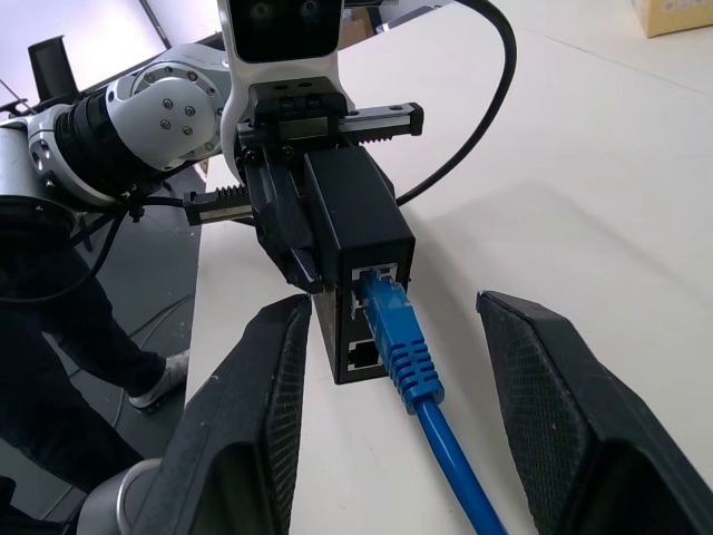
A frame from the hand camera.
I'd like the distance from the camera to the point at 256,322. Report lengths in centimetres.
8.5
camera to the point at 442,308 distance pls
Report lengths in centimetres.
24.0
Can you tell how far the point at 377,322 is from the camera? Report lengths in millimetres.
111
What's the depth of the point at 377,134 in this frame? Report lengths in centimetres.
18.0
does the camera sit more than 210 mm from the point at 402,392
no
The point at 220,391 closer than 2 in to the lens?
no
